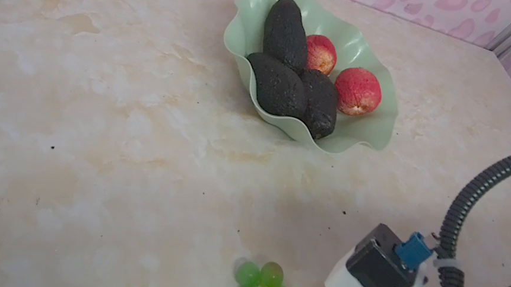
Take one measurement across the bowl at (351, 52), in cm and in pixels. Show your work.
True span ≈ 21.5 cm
Edge pixels: (232, 20), (393, 130)
Apparent span = √((393 - 232)² + (130 - 20)²) = 195 px
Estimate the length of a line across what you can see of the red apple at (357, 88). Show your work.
True span ≈ 5.1 cm
Edge pixels: (355, 68), (361, 114)
Apparent span = √((361 - 355)² + (114 - 68)²) = 46 px
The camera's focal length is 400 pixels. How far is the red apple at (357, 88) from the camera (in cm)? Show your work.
Depth = focal length · true span / apparent span = 400 · 5.1 / 46 = 44.3 cm
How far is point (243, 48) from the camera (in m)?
0.46
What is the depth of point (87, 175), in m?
0.33
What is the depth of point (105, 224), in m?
0.32
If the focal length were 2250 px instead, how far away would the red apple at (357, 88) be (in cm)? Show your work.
Depth = focal length · true span / apparent span = 2250 · 5.1 / 46 = 249.5 cm
